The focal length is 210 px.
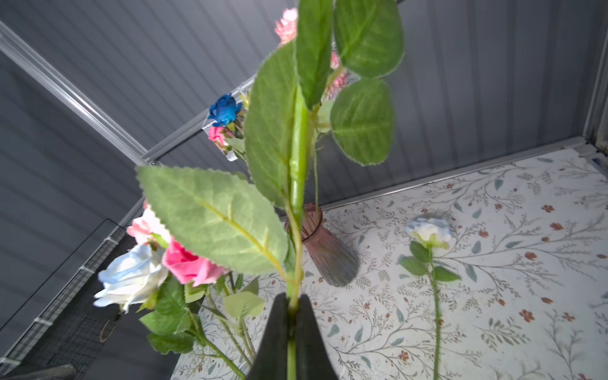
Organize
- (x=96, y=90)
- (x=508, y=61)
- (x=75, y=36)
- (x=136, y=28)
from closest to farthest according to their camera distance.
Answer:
(x=508, y=61), (x=136, y=28), (x=75, y=36), (x=96, y=90)

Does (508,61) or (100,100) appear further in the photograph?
(100,100)

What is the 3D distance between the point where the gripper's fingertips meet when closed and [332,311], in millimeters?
508

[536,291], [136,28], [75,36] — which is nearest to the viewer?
[536,291]

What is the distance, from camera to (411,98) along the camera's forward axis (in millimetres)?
507

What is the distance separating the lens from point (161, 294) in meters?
0.260

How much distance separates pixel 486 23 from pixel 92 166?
107.7 centimetres

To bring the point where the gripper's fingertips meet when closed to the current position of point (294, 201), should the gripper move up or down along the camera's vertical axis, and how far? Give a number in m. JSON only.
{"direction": "up", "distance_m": 0.045}

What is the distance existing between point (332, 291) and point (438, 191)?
1.253ft

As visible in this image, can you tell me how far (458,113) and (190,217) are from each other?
63.9cm

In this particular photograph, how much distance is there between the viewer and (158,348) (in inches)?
10.38

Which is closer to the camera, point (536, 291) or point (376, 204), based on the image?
point (536, 291)

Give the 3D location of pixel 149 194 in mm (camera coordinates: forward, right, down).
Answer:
(70, -47, 3)

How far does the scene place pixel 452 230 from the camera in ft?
1.627

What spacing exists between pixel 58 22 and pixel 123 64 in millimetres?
165

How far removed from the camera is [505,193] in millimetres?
483

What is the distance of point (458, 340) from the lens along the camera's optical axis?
1.228 feet

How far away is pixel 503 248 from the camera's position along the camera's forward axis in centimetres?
42.2

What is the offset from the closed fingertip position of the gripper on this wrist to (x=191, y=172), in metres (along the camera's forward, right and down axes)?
(-0.021, -0.034, -0.055)

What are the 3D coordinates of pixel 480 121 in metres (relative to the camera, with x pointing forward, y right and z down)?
(0.512, 0.454, -0.145)

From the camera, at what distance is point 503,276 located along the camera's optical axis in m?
0.396

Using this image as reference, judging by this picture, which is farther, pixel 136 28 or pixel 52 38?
pixel 52 38

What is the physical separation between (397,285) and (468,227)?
0.662 feet

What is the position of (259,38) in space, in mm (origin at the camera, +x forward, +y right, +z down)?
(483, -75, -312)

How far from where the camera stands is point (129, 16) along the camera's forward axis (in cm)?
50.7

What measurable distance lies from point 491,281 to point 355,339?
287 millimetres

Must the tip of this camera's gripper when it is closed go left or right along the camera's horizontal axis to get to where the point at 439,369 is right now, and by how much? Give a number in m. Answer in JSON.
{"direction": "right", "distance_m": 0.254}
